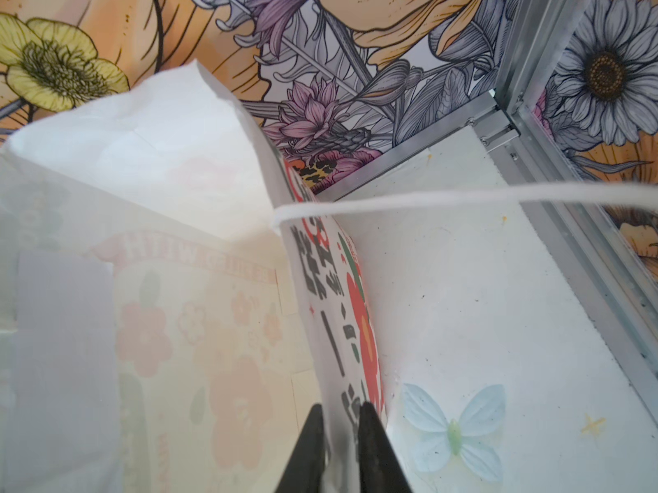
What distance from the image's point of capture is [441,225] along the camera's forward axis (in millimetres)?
323

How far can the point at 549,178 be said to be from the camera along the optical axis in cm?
32.0

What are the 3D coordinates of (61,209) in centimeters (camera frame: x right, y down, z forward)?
(-14.2, -1.8, 15.5)

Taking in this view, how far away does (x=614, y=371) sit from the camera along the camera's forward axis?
0.795ft

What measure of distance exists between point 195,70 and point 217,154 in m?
0.05

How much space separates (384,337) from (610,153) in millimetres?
294

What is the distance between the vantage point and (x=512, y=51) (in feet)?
0.98

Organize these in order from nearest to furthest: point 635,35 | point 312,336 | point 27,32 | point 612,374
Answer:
1. point 312,336
2. point 27,32
3. point 635,35
4. point 612,374

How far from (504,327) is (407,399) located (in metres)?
0.13

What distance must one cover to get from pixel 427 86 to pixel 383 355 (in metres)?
0.29

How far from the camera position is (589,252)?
286mm

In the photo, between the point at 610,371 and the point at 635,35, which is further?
the point at 610,371

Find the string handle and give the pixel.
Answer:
[466,198]

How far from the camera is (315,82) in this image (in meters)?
0.25

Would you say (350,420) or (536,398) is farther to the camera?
(536,398)

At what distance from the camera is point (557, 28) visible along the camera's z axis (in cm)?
26.3

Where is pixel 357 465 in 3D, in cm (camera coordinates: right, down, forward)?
(0.9, 6.5, 8.5)

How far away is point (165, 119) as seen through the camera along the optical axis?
140 mm
